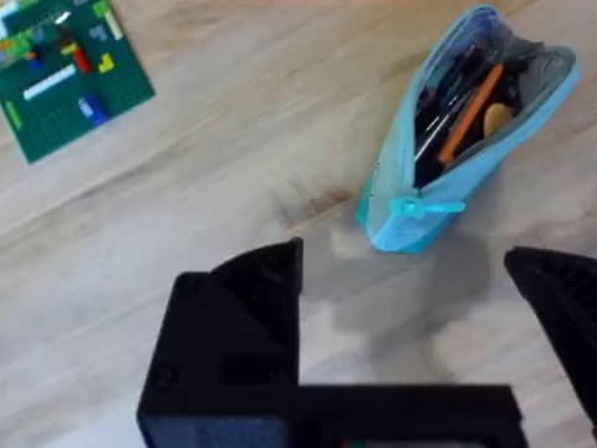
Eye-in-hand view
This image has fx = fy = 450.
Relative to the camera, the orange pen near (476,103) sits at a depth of 17.0 inches.
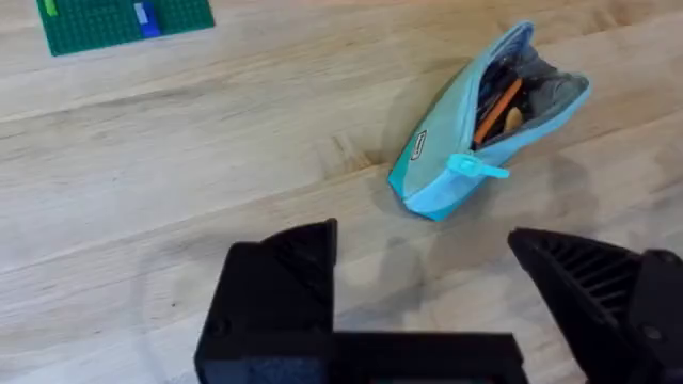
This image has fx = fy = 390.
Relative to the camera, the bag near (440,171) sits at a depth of 14.3 inches.
